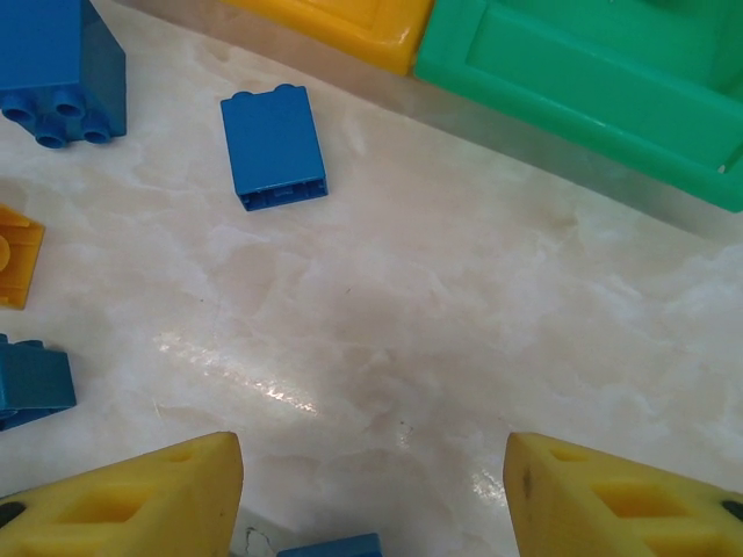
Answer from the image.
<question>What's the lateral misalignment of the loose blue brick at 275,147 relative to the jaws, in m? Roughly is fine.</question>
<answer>left by 0.03 m</answer>
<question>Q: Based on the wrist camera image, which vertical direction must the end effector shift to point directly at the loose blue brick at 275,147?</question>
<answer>up</answer>
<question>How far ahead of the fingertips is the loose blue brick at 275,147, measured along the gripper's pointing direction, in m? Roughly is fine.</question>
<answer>0.10 m</answer>
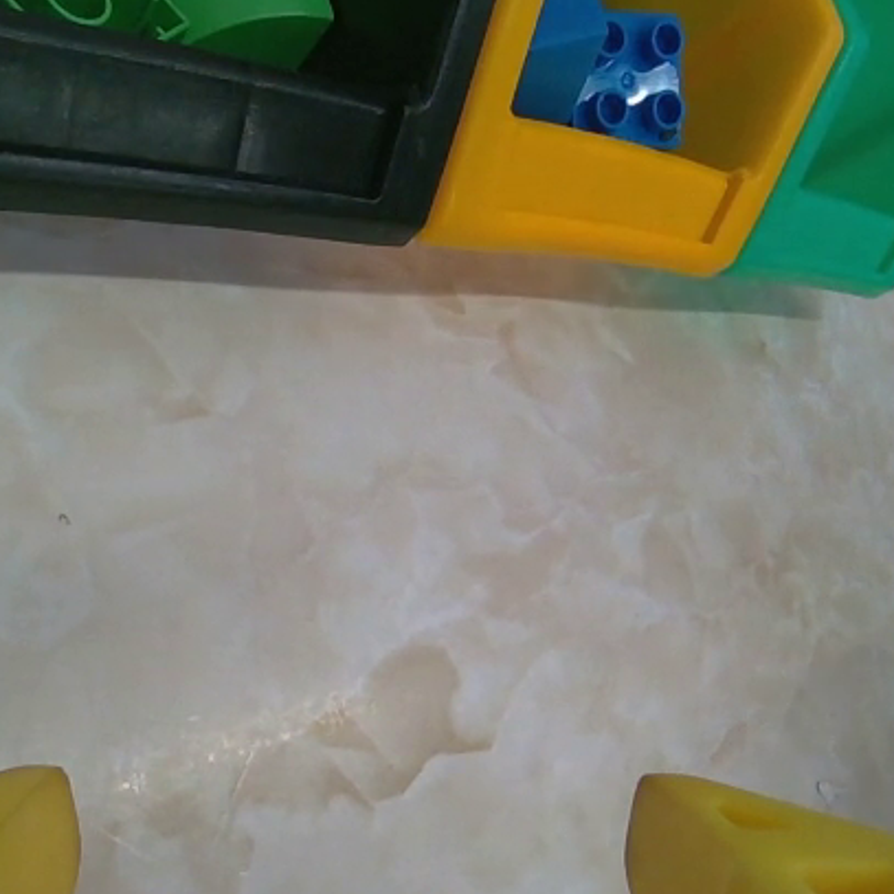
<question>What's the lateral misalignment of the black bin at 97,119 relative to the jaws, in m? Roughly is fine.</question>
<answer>left by 0.04 m</answer>
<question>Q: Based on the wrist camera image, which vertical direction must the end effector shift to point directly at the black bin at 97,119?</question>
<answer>up</answer>
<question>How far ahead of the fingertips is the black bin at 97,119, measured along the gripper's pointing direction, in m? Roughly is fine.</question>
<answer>0.08 m</answer>
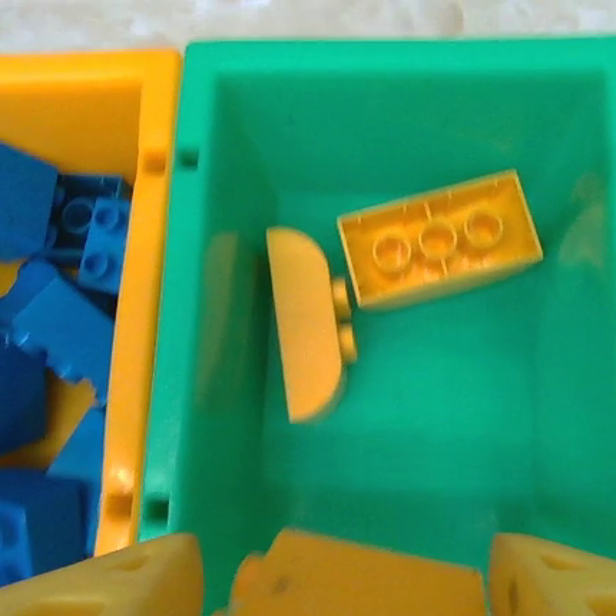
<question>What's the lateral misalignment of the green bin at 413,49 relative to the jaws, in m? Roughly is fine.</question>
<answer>right by 0.02 m</answer>
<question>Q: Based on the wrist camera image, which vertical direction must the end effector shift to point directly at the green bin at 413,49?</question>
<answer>up</answer>
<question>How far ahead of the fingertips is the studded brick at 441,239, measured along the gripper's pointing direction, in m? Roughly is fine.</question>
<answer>0.12 m</answer>
